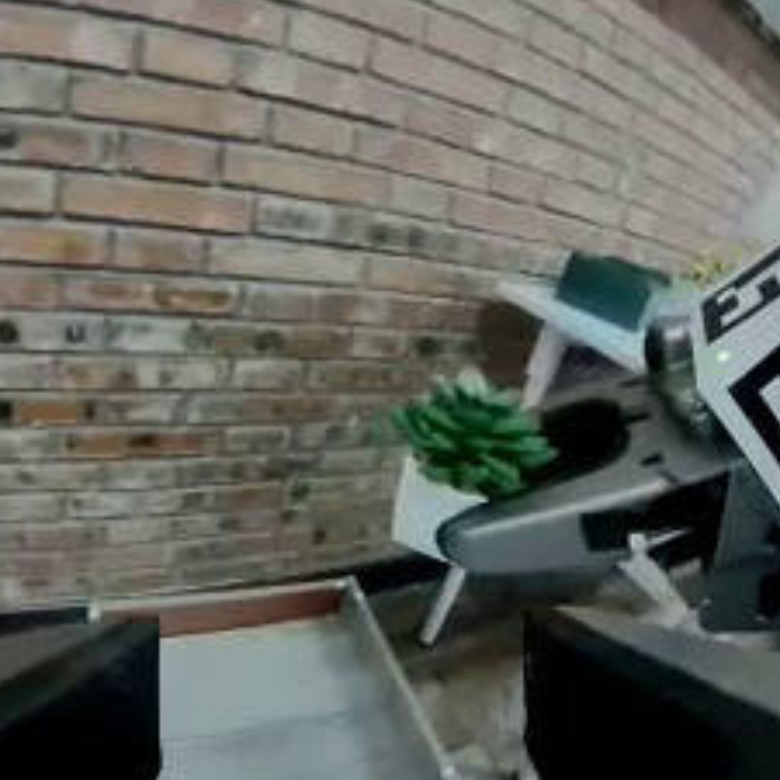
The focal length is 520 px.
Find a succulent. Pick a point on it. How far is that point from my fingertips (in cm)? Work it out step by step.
Where the fingertips would meet: at (388, 597), depth ≈ 11.0 cm
Succulent: at (469, 431), depth ≈ 22.2 cm
Forward = object depth − fingertip depth = 22.2 − 11.0 = 11.2 cm
Right of the fingertips ≈ 4.2 cm
Down from the fingertips ≈ -2.1 cm
Distance = √(forward² + right² + down²) = √(11.2² + 4.2² + (-2.1)²) = 12.1 cm
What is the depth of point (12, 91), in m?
0.493
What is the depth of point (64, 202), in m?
0.571
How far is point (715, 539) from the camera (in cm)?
16.5
